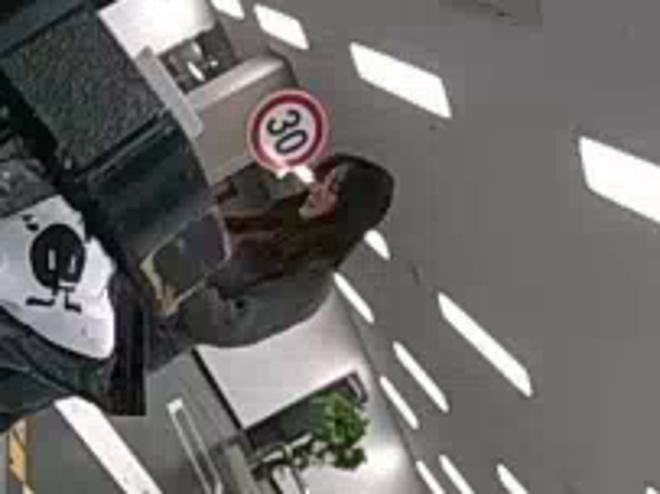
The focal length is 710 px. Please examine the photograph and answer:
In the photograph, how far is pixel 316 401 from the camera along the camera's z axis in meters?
8.597

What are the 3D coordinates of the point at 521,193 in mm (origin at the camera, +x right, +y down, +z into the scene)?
(996, -287, 4022)

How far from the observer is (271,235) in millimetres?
1920

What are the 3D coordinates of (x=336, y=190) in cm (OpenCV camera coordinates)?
(0.9, -15.5, 196.6)

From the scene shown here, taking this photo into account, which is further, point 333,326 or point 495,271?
point 333,326

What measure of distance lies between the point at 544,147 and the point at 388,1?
1364 mm

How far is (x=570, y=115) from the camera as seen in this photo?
326.7 cm

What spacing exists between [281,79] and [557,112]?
4.241 m

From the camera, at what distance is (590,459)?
4873mm

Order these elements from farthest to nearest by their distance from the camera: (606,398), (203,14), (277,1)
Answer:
(203,14) → (277,1) → (606,398)

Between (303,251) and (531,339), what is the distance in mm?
3278

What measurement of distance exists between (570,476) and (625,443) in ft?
3.450

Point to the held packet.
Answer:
(56, 268)

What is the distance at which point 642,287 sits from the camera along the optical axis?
3.468 m

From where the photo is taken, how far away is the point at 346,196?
195.9cm

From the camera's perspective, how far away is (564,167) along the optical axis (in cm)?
352.6

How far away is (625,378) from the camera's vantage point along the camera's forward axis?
13.134 feet

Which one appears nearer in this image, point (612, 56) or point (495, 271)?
point (612, 56)
